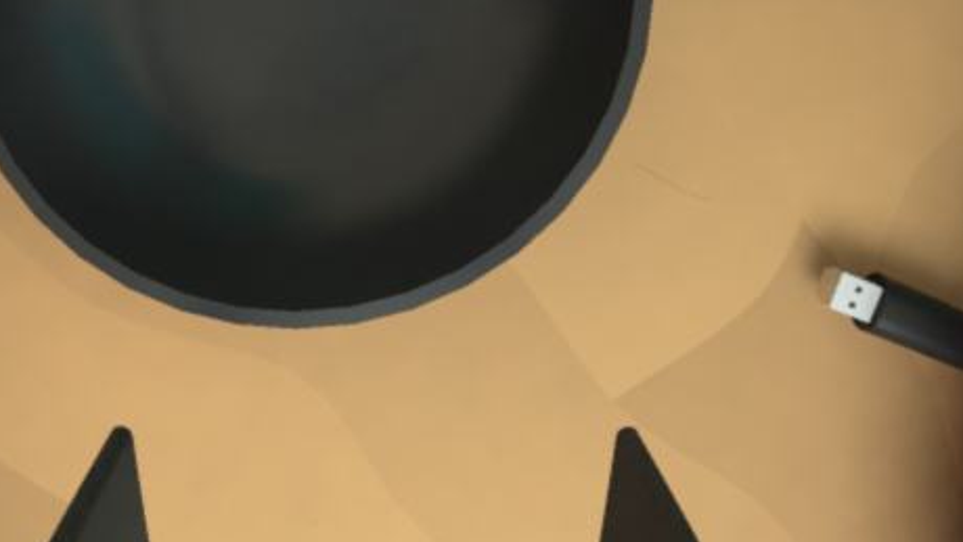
1. How far are the fingers' ends from the plug at (x=909, y=319)?
About 12.4 cm.
2. Measure the sideways offset of the bowl at (x=300, y=76) from the jaws.
Left: 1.4 cm.
3. the 3d offset from hand to the spot at pixel (x=319, y=333) in hand frame
Left: 1.1 cm, up: 0.3 cm, forward: 5.7 cm.
4. my fingertips and the spot at pixel (x=325, y=178): how far apart?
About 6.3 cm.
5. remaining TCP advance to the bowl at (x=300, y=76)?
About 5.4 cm.
